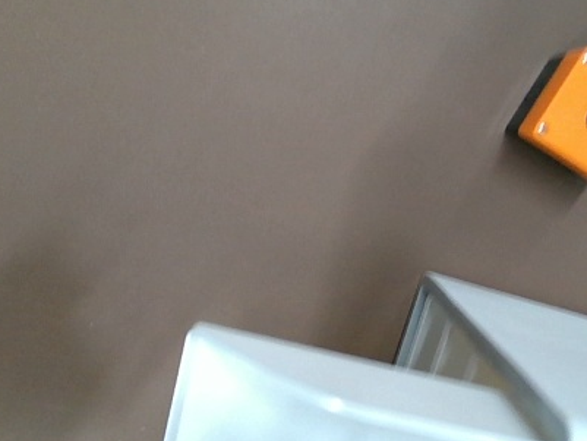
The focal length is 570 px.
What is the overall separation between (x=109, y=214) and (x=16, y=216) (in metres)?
0.08

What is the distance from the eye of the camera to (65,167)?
0.49 meters

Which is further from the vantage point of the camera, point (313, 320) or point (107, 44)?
point (313, 320)

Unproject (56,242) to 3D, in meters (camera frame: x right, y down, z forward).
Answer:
(-0.204, 0.020, 0.502)

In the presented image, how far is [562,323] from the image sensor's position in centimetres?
43.2

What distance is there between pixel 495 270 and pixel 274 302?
0.20m

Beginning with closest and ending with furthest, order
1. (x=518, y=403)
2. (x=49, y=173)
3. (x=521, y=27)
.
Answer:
1. (x=518, y=403)
2. (x=521, y=27)
3. (x=49, y=173)

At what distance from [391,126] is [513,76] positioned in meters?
0.11

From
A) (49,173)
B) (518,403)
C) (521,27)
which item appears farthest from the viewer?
(49,173)

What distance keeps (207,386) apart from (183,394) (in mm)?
13

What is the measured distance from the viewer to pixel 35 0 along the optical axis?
18.39 inches

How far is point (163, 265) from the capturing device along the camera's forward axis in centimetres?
50.4

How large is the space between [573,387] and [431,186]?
0.808ft

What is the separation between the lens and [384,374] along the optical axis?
0.27 meters

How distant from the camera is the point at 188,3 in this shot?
464 mm

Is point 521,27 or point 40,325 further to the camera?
point 40,325

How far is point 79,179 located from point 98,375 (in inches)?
7.08

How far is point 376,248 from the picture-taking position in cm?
49.6

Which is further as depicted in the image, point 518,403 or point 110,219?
point 110,219

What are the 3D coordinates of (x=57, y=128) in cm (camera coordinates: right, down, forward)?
(-19.3, -7.5, 48.5)

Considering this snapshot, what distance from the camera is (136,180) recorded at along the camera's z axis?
1.611 feet

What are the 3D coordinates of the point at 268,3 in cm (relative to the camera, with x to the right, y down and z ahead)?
(-1.9, -17.2, 46.2)

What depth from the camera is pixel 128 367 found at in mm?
523
